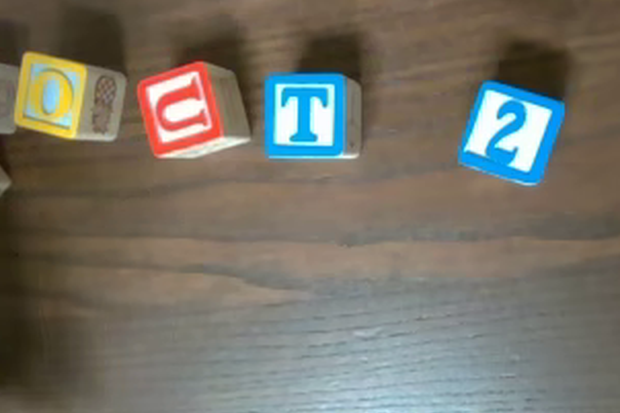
Query: Were the photo reflected across its vertical midline, where would the red-edged block at (191, 101) end up, left or right?
Result: right
Query: Which side edge, left or right, could the red-edged block at (191, 101) reach only after the longer sideways trip?
Result: right
